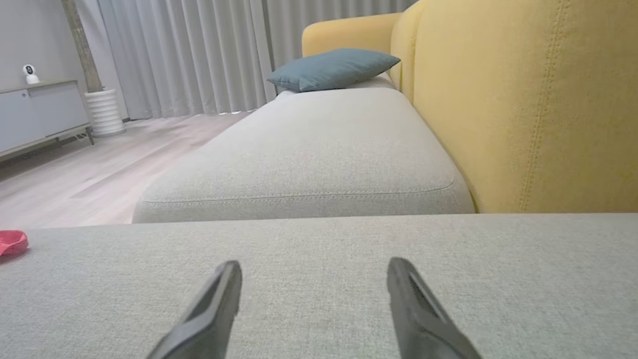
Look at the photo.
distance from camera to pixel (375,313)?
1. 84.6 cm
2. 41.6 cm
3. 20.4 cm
3
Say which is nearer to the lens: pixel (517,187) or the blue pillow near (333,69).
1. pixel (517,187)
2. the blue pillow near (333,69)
1
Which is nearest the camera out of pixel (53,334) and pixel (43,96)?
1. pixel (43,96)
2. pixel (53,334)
2
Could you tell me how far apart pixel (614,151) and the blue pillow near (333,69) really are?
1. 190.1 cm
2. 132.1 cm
2
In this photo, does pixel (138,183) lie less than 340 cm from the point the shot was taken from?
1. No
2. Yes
2
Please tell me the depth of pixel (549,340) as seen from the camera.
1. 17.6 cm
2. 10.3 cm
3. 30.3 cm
1
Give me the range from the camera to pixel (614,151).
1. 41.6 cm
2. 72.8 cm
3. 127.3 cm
1
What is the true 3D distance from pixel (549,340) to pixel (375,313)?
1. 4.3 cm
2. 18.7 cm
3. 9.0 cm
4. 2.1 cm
3
